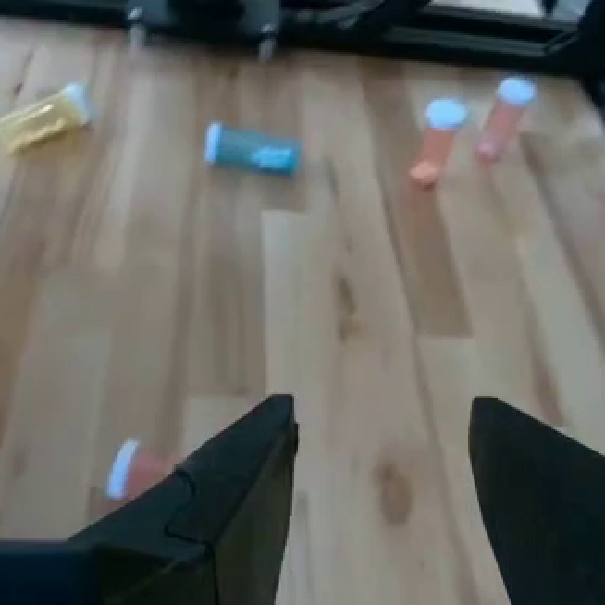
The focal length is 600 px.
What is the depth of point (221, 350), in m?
0.343
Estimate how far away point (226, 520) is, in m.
0.062
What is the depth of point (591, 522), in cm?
6.7
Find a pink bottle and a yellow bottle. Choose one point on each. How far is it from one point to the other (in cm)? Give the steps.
Pink bottle: pixel (517, 91), depth ≈ 44.4 cm
Yellow bottle: pixel (58, 113), depth ≈ 41.4 cm
Offset in the image plane ≈ 32.8 cm
Depth offset = 44.4 - 41.4 = 3.0 cm
Distance = sqrt(offset in the image plane^2 + depth offset^2) = sqrt(32.8^2 + 3.0^2) = 32.9 cm
